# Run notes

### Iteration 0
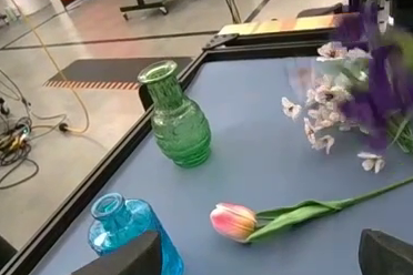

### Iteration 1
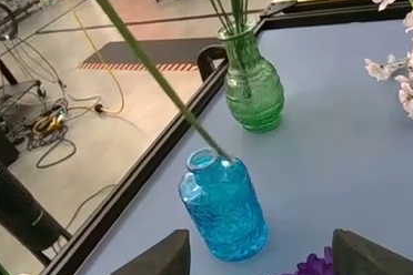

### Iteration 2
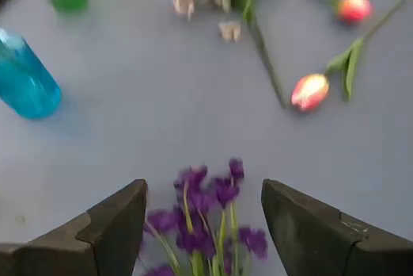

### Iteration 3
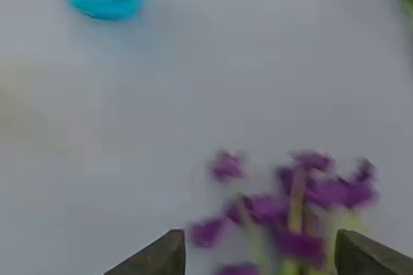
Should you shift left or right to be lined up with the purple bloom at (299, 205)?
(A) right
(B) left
A
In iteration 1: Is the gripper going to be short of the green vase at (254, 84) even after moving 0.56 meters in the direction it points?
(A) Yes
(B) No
B
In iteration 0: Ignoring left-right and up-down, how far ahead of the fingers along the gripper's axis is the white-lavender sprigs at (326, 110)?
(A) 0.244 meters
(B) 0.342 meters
B
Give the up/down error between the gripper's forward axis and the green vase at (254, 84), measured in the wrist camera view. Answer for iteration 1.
Up 0.017 meters.
